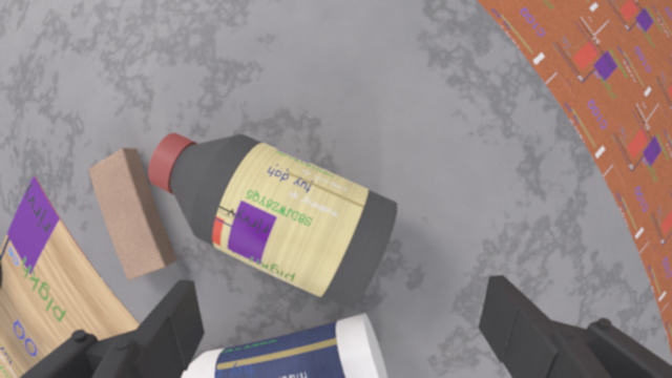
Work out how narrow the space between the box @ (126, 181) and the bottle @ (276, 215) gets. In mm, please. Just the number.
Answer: 25
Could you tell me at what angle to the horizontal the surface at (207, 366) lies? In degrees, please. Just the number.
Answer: 66
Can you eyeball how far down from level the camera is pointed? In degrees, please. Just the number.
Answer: 85
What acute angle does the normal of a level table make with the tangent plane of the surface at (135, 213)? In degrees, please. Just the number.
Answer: 89
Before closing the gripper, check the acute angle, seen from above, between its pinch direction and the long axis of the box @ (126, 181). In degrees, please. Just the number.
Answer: 69
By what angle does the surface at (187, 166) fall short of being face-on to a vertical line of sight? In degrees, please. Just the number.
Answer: 37
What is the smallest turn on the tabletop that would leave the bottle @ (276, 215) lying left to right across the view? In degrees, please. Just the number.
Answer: 24
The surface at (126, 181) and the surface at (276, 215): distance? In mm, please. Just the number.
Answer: 112
